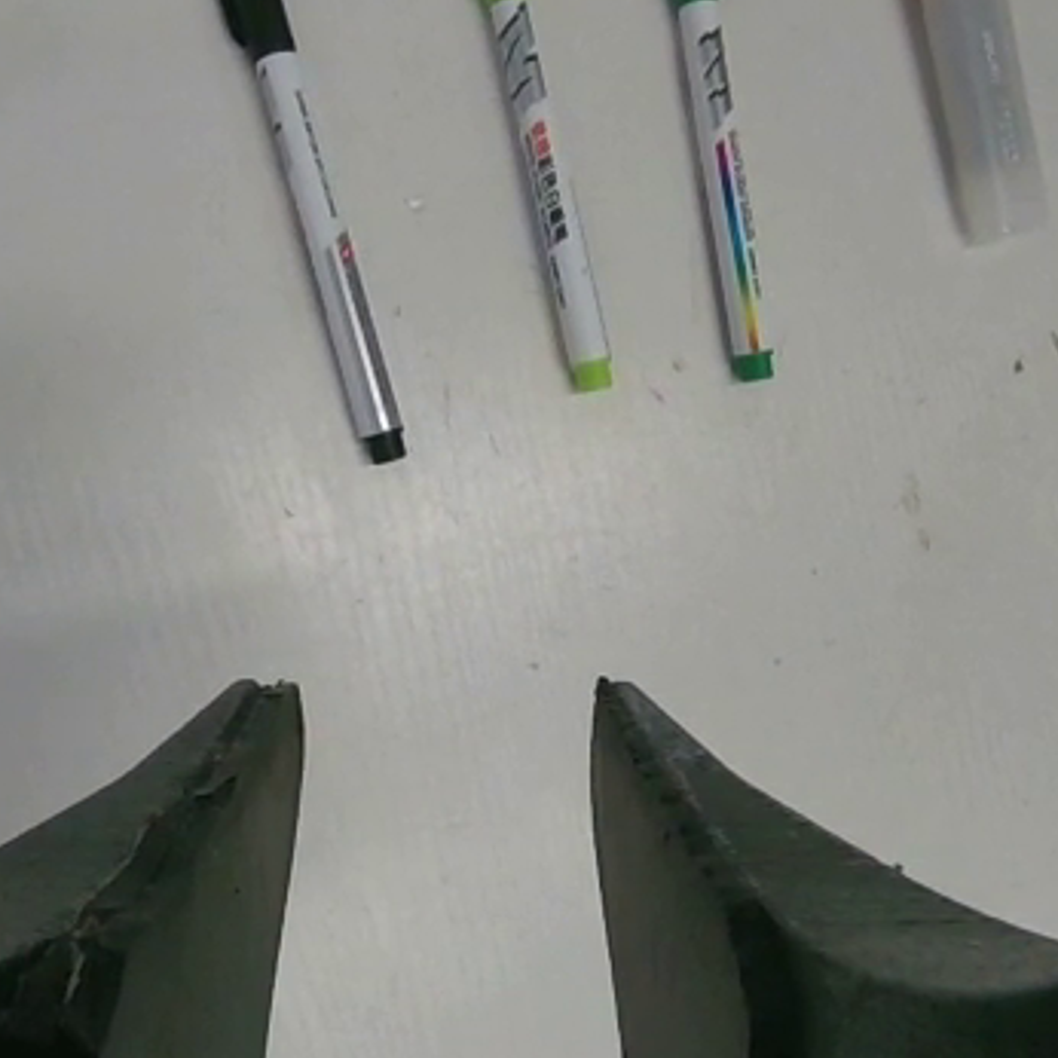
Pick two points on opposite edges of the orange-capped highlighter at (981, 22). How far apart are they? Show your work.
True size ≈ 2.2 cm
Edges: (929, 32), (1010, 17)
Size in the image = √((1010 − 929)² + (32 − 17)²) = 82 px
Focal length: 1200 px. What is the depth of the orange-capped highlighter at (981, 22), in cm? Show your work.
Distance = focal length × true size / size in the image = 1200 × 2.2 / 82 = 32.2 cm
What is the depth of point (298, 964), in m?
0.301
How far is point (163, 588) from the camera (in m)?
0.289
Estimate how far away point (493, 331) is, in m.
0.308
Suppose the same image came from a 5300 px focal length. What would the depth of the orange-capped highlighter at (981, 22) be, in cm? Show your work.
Distance = focal length × true size / size in the image = 5300 × 2.2 / 82 = 142.2 cm
